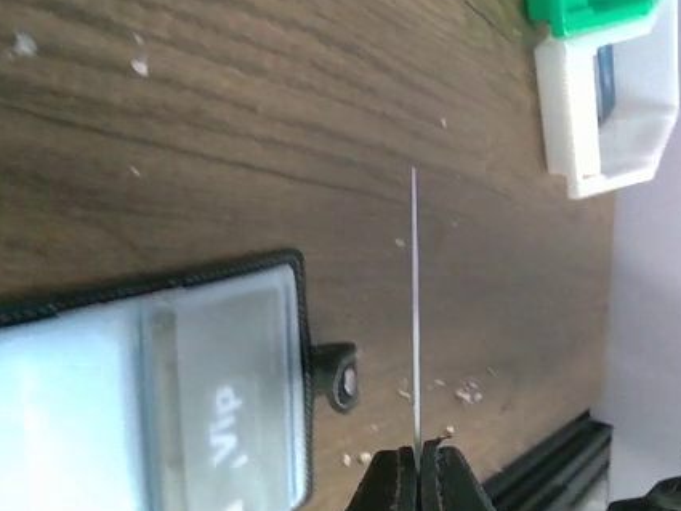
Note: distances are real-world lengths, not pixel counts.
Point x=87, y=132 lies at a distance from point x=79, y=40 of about 0.9 inches.
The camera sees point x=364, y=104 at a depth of 11.1 inches.
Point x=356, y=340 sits 11.3 inches from the camera.
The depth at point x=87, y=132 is 7.0 inches.
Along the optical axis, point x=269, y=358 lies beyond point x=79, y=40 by 2.0 inches.
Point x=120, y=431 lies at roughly 7.0 inches from the camera.
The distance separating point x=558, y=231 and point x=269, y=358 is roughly 14.6 inches.
